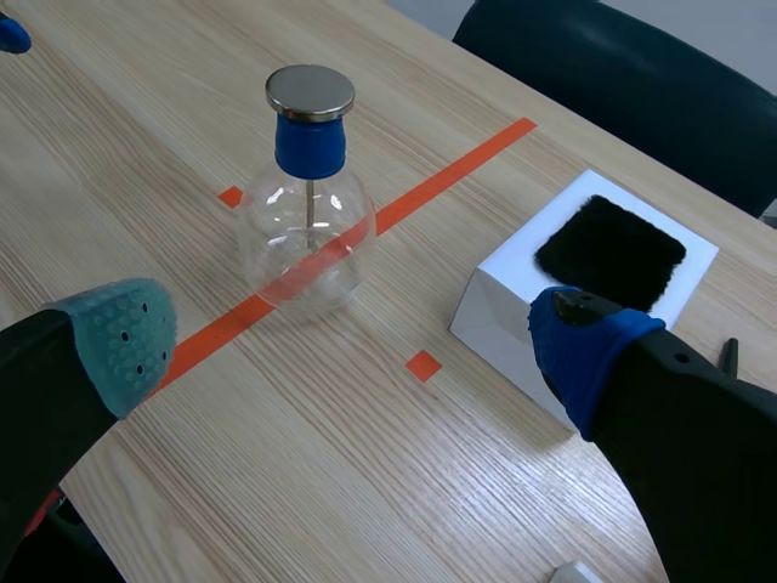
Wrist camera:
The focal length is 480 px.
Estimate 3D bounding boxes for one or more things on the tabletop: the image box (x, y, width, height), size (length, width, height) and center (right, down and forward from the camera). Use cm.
clear glass bottle: [238, 66, 137, 246], [8.1, 6.6, 15.6], [-5.2, -4.7, 30.0] cm

